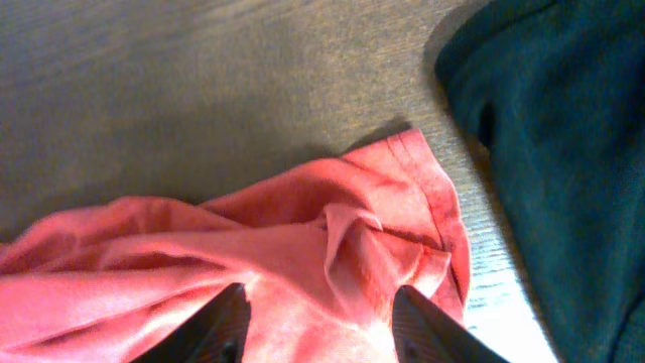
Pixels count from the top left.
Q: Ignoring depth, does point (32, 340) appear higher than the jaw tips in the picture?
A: no
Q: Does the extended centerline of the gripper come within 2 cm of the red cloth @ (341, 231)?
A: yes
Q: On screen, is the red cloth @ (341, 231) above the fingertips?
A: yes
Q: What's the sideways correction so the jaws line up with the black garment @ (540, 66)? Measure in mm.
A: right: 90 mm
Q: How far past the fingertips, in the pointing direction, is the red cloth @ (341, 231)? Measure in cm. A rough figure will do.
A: 4 cm
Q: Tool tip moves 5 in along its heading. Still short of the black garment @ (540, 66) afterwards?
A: no
